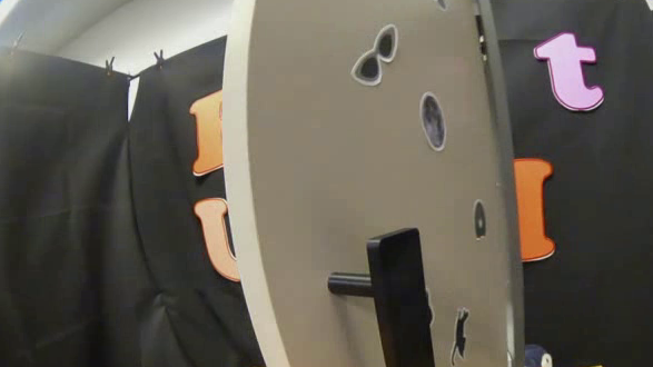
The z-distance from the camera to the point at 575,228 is 764 millimetres.
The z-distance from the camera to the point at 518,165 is 838 millimetres.
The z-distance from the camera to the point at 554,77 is 814 millimetres.
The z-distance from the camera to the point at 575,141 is 781 millimetres.
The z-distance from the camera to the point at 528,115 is 836 millimetres.
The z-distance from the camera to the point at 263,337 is 121 millimetres.
